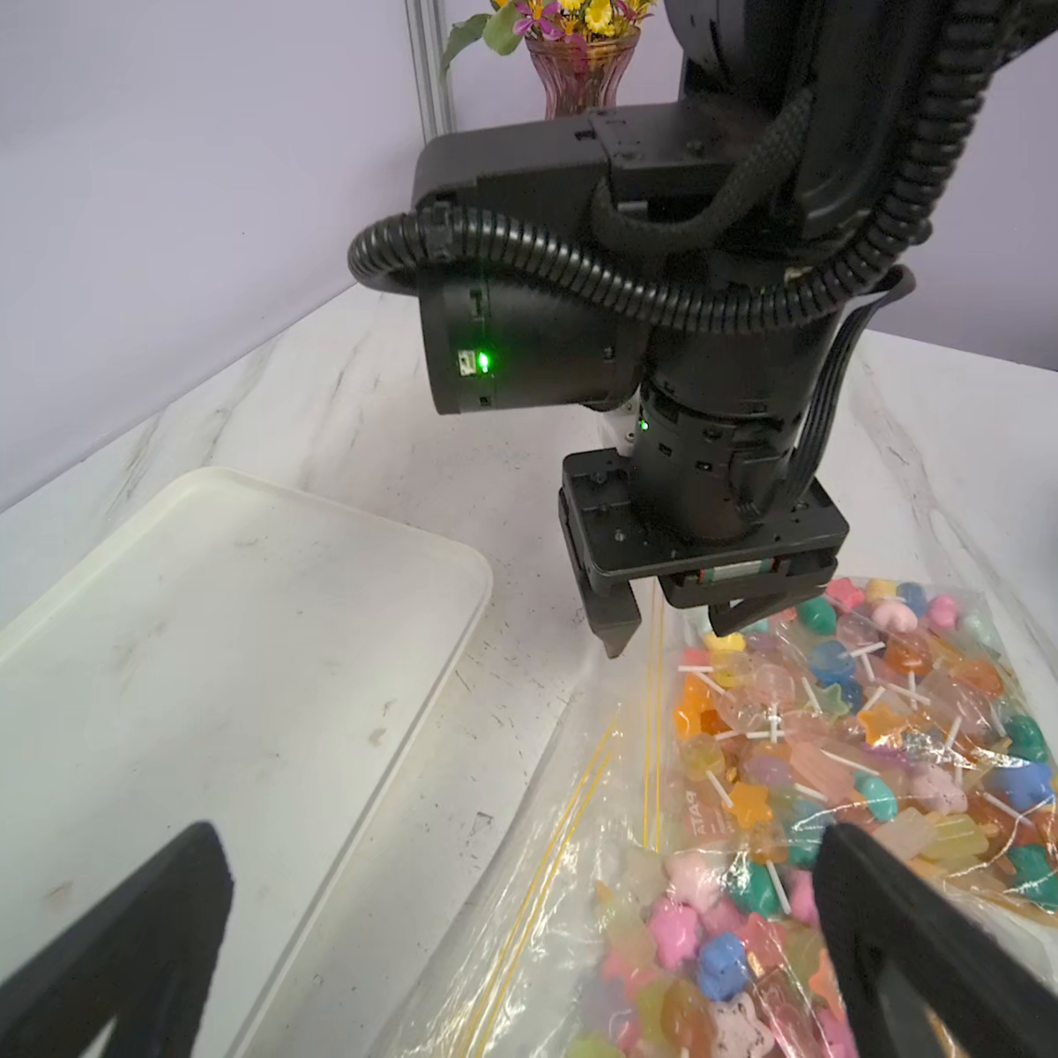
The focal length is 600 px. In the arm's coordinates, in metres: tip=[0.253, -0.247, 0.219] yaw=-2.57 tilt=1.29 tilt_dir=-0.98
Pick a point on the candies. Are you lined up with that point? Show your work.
Candies: pixel (889, 716)
Where the gripper would land if it went straight down: (559, 1057)
Gap right in the image ≈ 0.180 m
Gap up in the image ≈ 0.129 m
Image right, in the arm's axes = (cos(yaw), sin(yaw)) = (cos(-2.57), sin(-2.57)) = (-0.841, -0.541)
Image up, in the arm's axes = (-sin(yaw), cos(yaw)) = (0.541, -0.841)
Move = gap right × image right + gap up × image up = 0.180 × (-0.841, -0.541) + 0.129 × (0.541, -0.841) = (-0.082, -0.206) m
Goal = tip + move = (0.253, -0.247) + (-0.082, -0.206) = (0.171, -0.453) m
Length of the move = √((-0.082)² + (-0.206)²) = 0.222 m
Lined up (within 0.02 m)? 0.222 ≥ 0.02, so no
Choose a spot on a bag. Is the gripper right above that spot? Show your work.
Bag: pixel (576, 826)
Where the gripper would land if it went straight down: (559, 1057)
Gap right in the image ≈ 0.011 m
Gap up in the image ≈ 0.080 m
Image right, in the arm's axes = (cos(yaw), sin(yaw)) = (cos(-2.57), sin(-2.57)) = (-0.841, -0.541)
Image up, in the arm's axes = (-sin(yaw), cos(yaw)) = (0.541, -0.841)
Move = gap right × image right + gap up × image up = 0.011 × (-0.841, -0.541) + 0.080 × (0.541, -0.841) = (0.034, -0.073) m
Goal = tip + move = (0.253, -0.247) + (0.034, -0.073) = (0.287, -0.320) m
Length of the move = √(0.034² + (-0.073)²) = 0.081 m
Lined up (within 0.02 m)? 0.081 ≥ 0.02, so no
